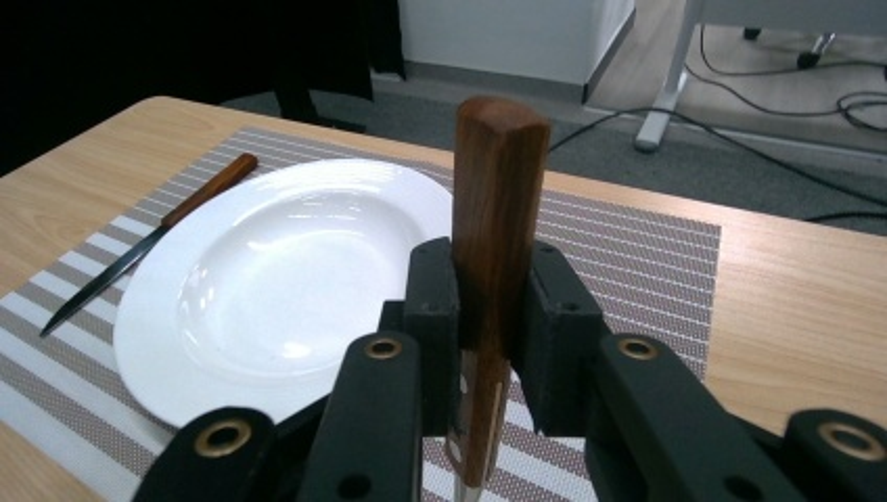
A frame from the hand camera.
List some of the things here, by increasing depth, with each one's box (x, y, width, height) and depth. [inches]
- knife with wooden handle: [446, 96, 104, 404], 3.4 in
- striped placemat: [0, 128, 720, 372], 11.2 in
- white plate: [113, 159, 339, 268], 11.5 in

